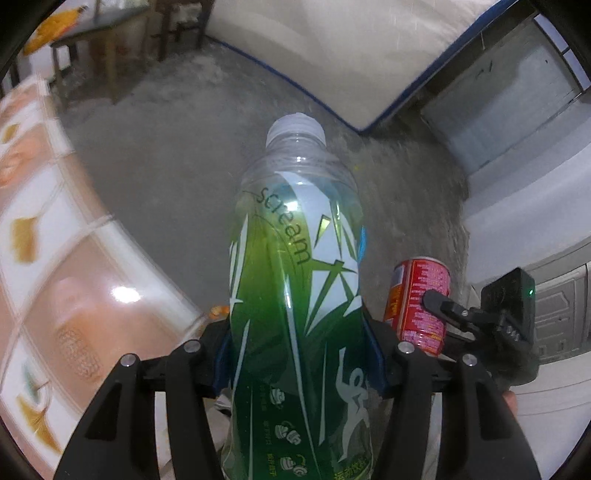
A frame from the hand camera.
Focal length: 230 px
Q: distance between the red can @ (419, 306) and point (378, 220)?
=> 0.804 m
distance from camera to the plastic bottle?
=> 0.088 m
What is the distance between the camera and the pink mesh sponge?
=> No pink mesh sponge in this image
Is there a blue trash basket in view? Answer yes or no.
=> No
Locate a grey concrete floor and estimate the distance from the camera (metres).
=> (177, 154), 0.652 m
How far from the camera would you say point (478, 291) is?
=> 1.061 m
